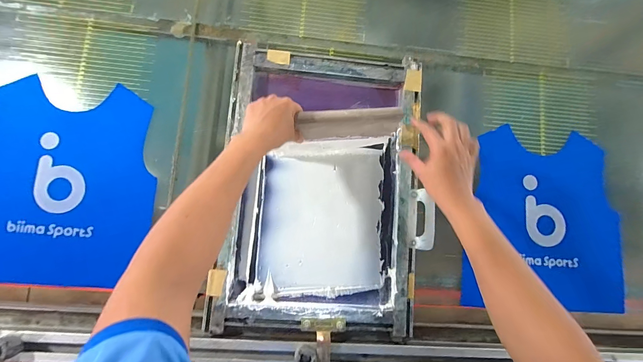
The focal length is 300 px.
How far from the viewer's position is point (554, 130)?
718mm

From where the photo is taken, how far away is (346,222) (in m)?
0.646

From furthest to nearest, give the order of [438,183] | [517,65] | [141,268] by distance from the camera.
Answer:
[517,65]
[438,183]
[141,268]

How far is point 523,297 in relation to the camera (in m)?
0.387

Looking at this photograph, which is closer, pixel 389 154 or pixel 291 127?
pixel 291 127

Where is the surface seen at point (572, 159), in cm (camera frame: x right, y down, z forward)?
(58.4, -5.0, 70.9)

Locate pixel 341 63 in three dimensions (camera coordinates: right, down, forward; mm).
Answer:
(44, -254, 660)

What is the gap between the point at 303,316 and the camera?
58.6cm

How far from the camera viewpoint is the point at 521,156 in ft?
2.321

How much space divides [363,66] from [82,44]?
1.981 feet

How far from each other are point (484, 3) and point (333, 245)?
2.272ft

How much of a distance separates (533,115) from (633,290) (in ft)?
1.551

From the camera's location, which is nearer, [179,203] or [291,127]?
[179,203]

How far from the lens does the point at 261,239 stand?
62.0 cm

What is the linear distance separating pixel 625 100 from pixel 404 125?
55.3 cm

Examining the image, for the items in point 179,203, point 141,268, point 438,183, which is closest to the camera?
point 141,268

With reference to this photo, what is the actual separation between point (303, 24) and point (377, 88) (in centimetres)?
22.2

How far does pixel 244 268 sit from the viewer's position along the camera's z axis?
24.12 inches

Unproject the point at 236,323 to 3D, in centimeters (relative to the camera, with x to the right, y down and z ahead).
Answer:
(-16.2, 27.2, 58.2)

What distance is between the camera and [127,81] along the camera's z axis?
64.6 cm

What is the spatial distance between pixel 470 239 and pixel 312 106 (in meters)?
0.416

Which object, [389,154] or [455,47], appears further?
[455,47]

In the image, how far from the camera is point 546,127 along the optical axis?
2.356 feet
